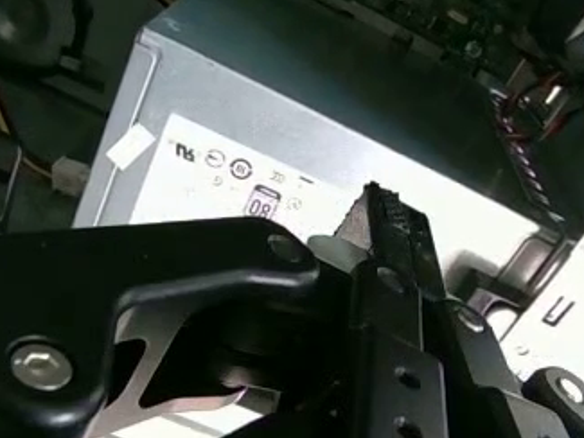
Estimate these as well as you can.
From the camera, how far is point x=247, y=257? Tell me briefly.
0.11 m.
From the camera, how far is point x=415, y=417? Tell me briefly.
0.09 m.
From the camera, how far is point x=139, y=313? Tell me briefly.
0.09 m.
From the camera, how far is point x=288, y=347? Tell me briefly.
0.12 m.
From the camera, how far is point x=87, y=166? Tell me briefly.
0.30 m.
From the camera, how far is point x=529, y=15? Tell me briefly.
0.32 m.
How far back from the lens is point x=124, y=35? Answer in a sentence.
It's about 0.36 m away.
